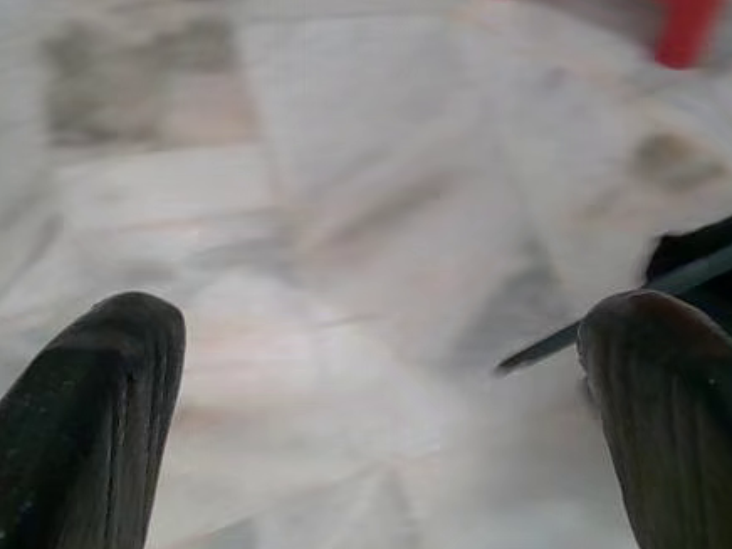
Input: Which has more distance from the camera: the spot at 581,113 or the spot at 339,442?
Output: the spot at 581,113
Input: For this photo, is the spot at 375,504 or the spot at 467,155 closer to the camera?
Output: the spot at 375,504
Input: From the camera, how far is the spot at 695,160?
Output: 94.6 cm
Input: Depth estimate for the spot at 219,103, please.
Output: 97.1 cm
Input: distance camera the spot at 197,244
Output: 89.7 cm
